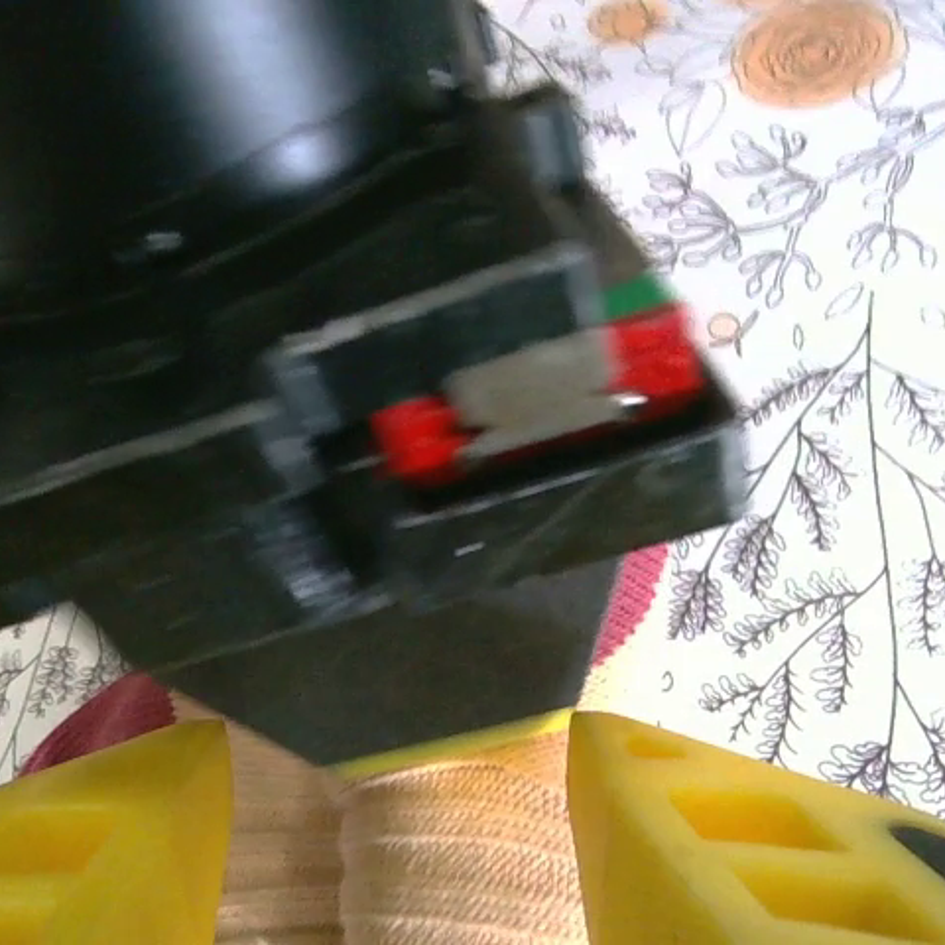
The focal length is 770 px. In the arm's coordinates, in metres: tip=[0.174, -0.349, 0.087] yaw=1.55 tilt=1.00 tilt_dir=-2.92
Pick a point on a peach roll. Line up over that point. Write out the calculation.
Peach roll: at (471, 857)
Going straight down, the gripper lands at: (393, 754)
Gap right in the picture ≈ -0.001 m
Gap up in the picture ≈ -0.010 m
Picture right, in the arm's axes = (cos(yaw), sin(yaw)) = (cos(1.55), sin(1.55)) = (0.021, 1.000)
Picture up, in the arm's axes = (-sin(yaw), cos(yaw)) = (-1.000, 0.021)
Move = gap right * picture right + gap up * picture up = -0.001 * (0.021, 1.000) + (-0.010) * (-1.000, 0.021) = (0.010, -0.001) m
Target = tip + move = (0.174, -0.349) + (0.010, -0.001) = (0.184, -0.350) m
Length of the move = sqrt(0.010^2 + (-0.001)^2) = 0.010 m
Lined up before the move (within 0.02 m)? 0.010 < 0.02, so yes
